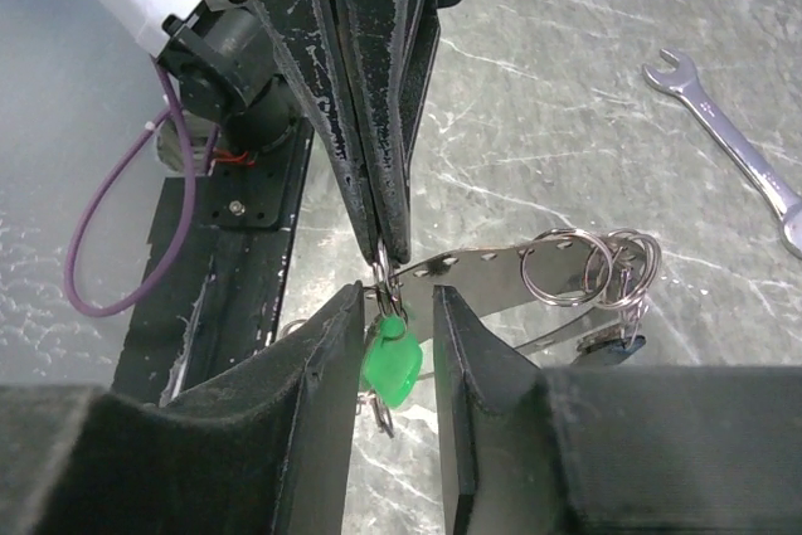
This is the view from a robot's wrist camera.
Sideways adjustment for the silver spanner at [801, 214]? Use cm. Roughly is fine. right 30 centimetres
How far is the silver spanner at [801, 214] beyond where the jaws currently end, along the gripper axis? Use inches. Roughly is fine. ~8 inches
